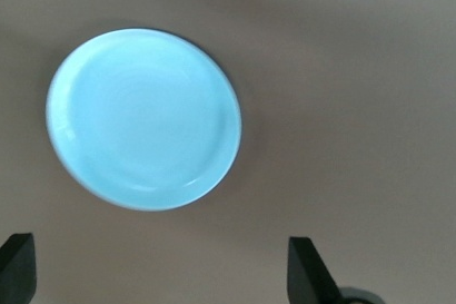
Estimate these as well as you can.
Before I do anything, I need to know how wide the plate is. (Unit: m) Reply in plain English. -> For the plate, the width is 0.188 m.
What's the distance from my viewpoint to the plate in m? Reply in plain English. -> The distance from the camera to the plate comes out to 0.422 m.
